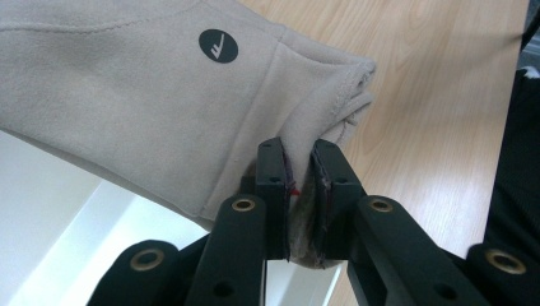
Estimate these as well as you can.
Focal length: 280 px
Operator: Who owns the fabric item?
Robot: Can't tell from the photo.
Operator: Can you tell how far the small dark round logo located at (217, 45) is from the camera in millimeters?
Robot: roughly 150 mm
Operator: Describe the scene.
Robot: A black two-fingered gripper is pinching a bunched part of a soft beige-grey fabric item with a small dark round logo. The fabric lies over a light wood-grain surface, with a white surface at the lower left. Something dark is visible along the right edge.
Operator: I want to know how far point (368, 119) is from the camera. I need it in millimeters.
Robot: roughly 324 mm
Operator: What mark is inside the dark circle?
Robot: A light tick-like mark.
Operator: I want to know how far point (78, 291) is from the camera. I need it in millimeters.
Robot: roughly 272 mm
